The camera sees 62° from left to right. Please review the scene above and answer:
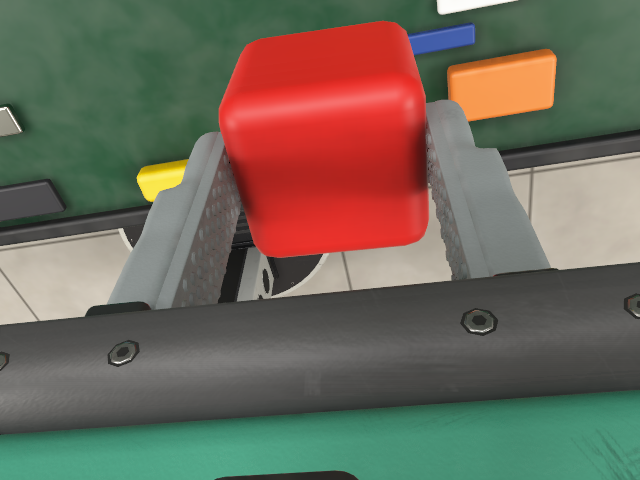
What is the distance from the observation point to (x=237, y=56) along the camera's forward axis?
483 mm

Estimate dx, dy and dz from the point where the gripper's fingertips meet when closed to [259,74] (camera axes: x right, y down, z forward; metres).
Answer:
(-0.020, -0.017, -0.014)

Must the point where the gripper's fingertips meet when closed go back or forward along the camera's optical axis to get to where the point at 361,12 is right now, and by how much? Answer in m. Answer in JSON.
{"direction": "forward", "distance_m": 0.293}

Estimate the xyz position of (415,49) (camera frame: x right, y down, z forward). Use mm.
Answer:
(83, -165, 465)

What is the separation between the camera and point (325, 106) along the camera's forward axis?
13.6 centimetres

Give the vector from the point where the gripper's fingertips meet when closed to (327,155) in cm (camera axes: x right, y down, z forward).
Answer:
(-0.1, 0.6, -1.9)

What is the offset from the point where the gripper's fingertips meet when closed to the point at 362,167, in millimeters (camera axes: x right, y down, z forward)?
(9, 9, -17)

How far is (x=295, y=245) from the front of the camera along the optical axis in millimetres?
164

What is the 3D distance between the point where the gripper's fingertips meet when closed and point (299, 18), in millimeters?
339

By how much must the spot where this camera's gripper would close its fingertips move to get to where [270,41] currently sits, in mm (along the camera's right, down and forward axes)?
(-18, -34, 7)

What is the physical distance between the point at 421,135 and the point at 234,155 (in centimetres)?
5.1

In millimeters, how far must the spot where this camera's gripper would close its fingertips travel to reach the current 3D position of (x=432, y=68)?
359

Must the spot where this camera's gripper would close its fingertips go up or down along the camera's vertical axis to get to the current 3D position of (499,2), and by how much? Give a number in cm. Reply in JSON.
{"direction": "up", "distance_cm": 16.6}

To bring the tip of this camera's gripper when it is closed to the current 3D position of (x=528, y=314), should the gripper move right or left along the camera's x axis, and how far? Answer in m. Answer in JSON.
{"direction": "right", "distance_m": 0.025}

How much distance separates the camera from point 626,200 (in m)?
1.632

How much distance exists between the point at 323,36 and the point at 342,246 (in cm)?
6.5

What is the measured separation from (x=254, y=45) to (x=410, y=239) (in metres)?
0.078

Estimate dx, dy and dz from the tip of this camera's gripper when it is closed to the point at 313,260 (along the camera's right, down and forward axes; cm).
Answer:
(-2.0, 8.4, 130.0)

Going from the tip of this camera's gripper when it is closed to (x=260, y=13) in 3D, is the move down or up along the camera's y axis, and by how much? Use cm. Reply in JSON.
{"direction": "up", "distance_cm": 16.5}

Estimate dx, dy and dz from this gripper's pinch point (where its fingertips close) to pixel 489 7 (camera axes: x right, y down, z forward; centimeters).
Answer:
(13.9, -16.6, 28.8)
